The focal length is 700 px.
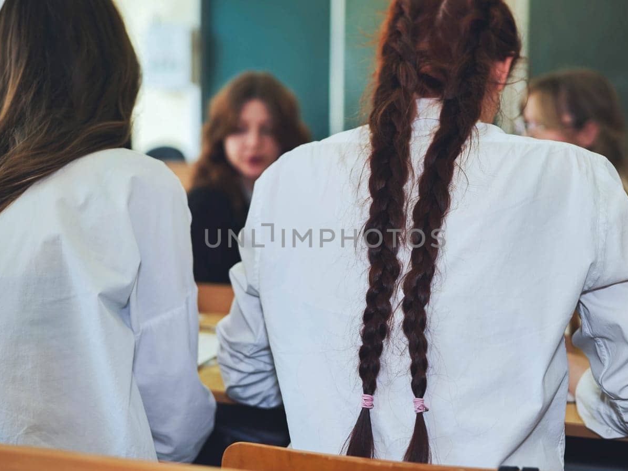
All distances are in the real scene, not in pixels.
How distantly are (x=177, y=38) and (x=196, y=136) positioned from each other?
0.74m

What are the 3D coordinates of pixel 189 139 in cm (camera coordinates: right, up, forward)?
(-97, 75, 547)

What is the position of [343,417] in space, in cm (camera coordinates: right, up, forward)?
(4, -25, 96)

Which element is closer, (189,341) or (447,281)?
(447,281)

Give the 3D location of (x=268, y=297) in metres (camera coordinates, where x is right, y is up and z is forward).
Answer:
(-0.07, -0.09, 1.04)

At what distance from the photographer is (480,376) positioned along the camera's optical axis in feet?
2.94

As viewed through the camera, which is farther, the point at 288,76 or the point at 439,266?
the point at 288,76

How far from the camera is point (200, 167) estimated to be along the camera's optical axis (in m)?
2.44

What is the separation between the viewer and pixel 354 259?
959mm

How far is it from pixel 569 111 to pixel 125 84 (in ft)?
4.31

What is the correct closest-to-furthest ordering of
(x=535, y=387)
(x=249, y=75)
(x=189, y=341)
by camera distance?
(x=535, y=387)
(x=189, y=341)
(x=249, y=75)

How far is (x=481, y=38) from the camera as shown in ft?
3.20

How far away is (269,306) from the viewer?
1038mm

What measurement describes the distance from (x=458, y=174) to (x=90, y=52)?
61cm

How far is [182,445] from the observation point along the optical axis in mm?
1151

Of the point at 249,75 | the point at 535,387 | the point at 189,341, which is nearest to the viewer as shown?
the point at 535,387

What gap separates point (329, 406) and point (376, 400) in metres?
0.07

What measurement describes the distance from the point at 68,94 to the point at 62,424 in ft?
1.63

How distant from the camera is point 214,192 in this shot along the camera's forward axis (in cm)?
229

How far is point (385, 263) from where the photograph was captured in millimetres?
927

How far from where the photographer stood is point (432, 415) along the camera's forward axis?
913 millimetres

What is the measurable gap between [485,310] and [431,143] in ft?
0.77

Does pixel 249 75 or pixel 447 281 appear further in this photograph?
pixel 249 75
